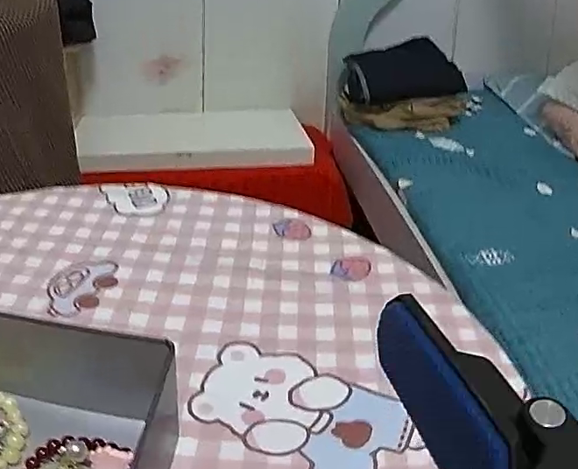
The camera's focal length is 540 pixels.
[request] What depth does the camera see point (114, 82) at (meters)?
[reply] Approximately 1.48 m.
[request] quick check: point (179, 74) or point (573, 123) closer to cam?
[reply] Point (573, 123).
[request] how far away is point (359, 110) from the camera in this shot
Answer in meters.
[reply] Approximately 1.41 m.
[request] Estimate the camera's range to point (341, 143). Answer in meters.
[reply] Approximately 1.51 m.
[request] Give me the depth of point (156, 176). Answer in meters.
[reply] Approximately 1.31 m.
